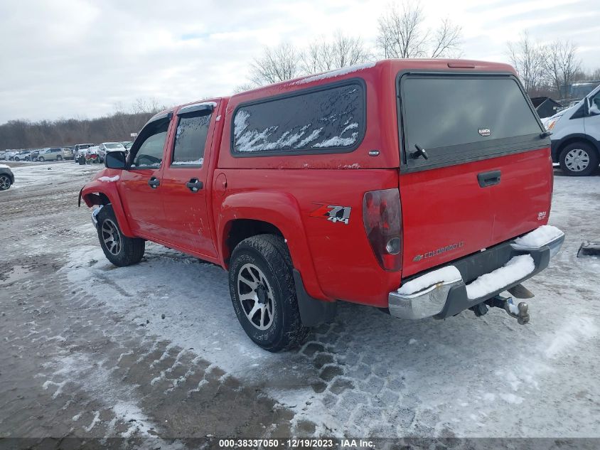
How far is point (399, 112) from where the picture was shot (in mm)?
2466

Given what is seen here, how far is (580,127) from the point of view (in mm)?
9034

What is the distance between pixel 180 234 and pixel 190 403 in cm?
195

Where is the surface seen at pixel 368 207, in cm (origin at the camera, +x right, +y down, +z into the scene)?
(39, -10, 239)

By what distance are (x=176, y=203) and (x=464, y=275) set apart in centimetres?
275

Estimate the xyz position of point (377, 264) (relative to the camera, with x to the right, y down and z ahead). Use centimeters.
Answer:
(45, 23, 246)

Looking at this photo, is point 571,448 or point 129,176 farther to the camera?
point 129,176

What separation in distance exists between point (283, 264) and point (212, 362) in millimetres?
981

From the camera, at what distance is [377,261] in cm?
245

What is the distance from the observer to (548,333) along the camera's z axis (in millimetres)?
3239

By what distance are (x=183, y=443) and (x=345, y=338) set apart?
1.50 m

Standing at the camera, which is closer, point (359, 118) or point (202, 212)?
point (359, 118)

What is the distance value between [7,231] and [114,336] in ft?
23.2

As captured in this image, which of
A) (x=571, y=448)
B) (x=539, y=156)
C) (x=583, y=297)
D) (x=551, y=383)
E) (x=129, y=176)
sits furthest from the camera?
(x=129, y=176)

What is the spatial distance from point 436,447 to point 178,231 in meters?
3.09

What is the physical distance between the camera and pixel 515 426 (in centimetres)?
236

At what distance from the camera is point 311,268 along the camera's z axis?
283cm

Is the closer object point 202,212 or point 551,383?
point 551,383

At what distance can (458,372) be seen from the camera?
2880 mm

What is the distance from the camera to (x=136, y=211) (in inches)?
199

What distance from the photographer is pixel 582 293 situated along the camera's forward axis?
3.87m

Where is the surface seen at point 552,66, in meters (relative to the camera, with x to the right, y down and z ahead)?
(33.04, -20.73, 55.60)

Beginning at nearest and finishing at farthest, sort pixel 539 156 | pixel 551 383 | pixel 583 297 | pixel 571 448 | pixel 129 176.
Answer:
pixel 571 448 < pixel 551 383 < pixel 539 156 < pixel 583 297 < pixel 129 176
